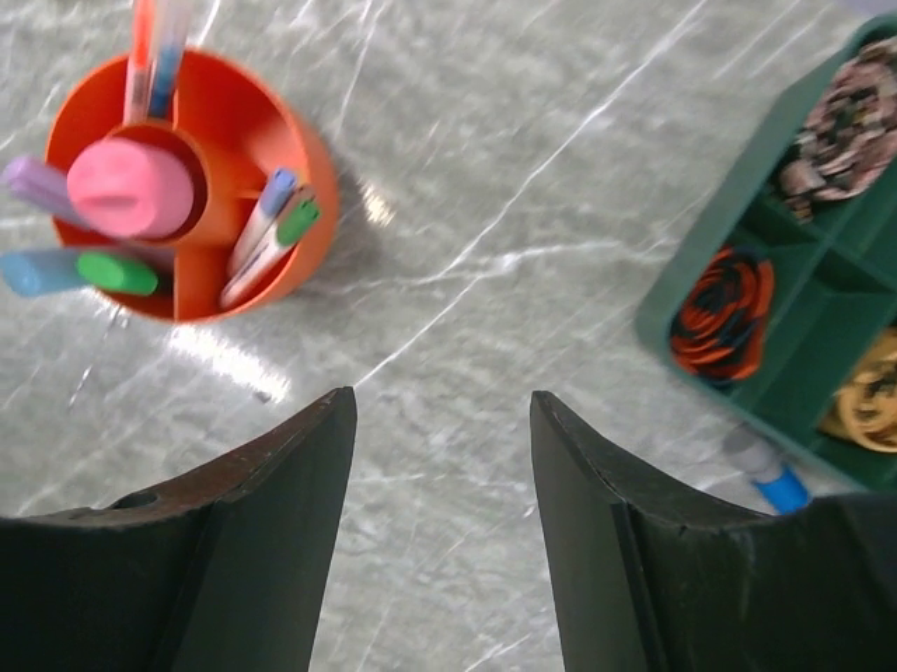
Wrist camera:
Operator: How far do I shift left or right to line up with the blue-capped marker located at 749,454?
Robot: right by 20.5cm
Operator: Does the end effector need a leftward or rightward shift to align with the dark green tray located at 833,262?
Robot: right
Operator: Left of the end effector or right of it, where's the pink cap located at 129,188?
Robot: left
